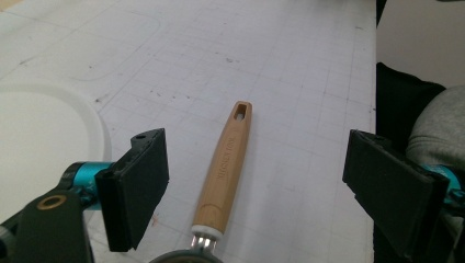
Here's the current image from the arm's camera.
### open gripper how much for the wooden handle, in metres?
0.02 meters.

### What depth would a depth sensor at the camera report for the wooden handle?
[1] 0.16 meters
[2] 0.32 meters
[1]

